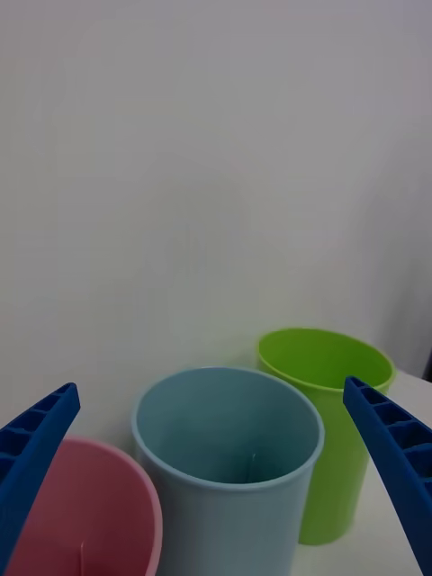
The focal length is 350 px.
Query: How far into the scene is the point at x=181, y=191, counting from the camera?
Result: approximately 38.5cm
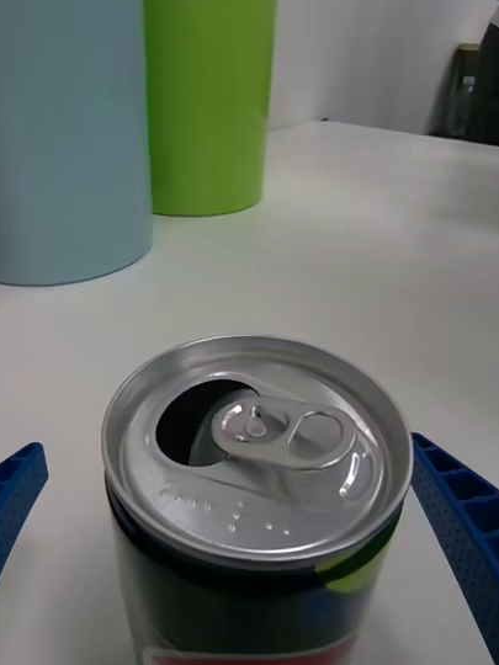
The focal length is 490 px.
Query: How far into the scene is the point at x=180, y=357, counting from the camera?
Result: approximately 10.0cm
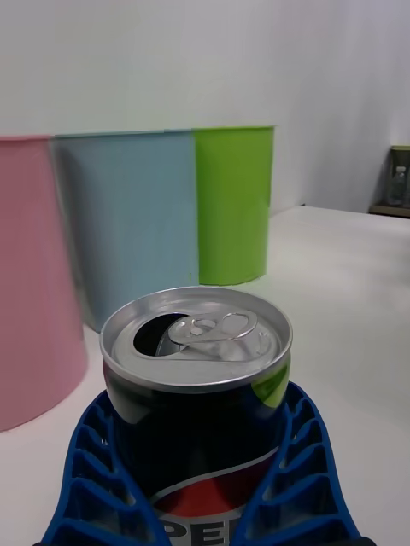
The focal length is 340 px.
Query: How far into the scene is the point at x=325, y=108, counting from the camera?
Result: approximately 92.9cm
